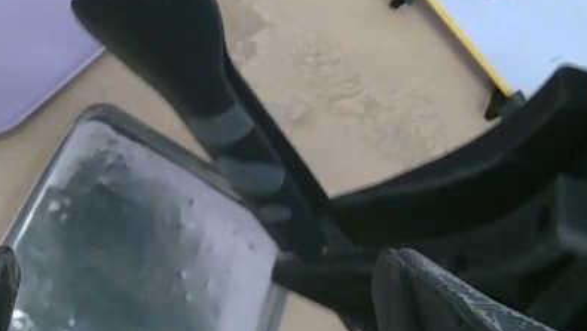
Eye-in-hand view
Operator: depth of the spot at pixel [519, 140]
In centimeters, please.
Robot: Roughly 20.4 cm
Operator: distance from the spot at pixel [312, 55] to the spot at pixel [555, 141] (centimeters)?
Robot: Roughly 35.6 cm
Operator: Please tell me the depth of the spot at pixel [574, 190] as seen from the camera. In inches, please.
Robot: Roughly 6.7 in
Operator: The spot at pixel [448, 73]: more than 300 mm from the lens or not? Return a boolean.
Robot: True
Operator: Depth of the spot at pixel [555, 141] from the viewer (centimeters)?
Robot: Roughly 20.0 cm
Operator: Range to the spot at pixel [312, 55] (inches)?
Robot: Roughly 21.2 in
